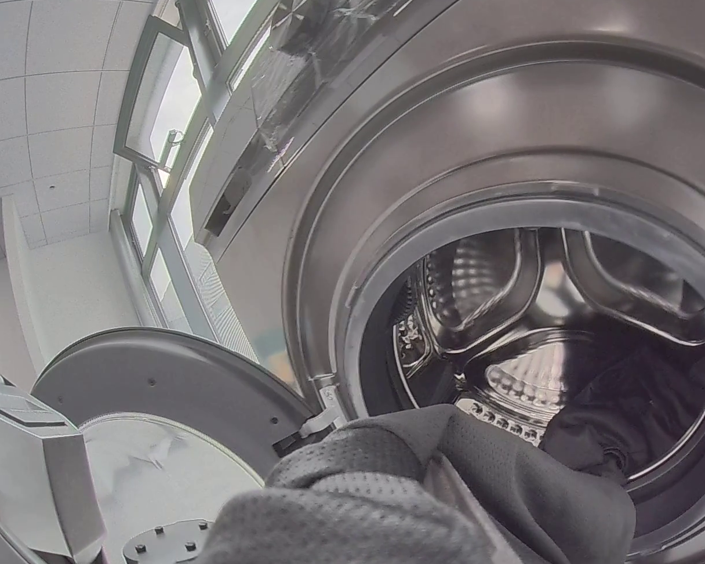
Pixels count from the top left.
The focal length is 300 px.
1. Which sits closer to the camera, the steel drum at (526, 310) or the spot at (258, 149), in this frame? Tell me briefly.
Looks like the spot at (258, 149).
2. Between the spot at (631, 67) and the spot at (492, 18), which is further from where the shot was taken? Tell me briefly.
Farther: the spot at (492, 18)
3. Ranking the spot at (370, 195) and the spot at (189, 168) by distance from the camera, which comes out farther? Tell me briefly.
I'd go with the spot at (189, 168).
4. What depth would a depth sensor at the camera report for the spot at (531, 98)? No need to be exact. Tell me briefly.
Depth: 12 cm.
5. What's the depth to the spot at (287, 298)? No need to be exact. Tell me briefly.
29 cm from the camera.
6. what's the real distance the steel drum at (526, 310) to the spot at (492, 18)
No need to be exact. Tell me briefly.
About 40 cm apart.
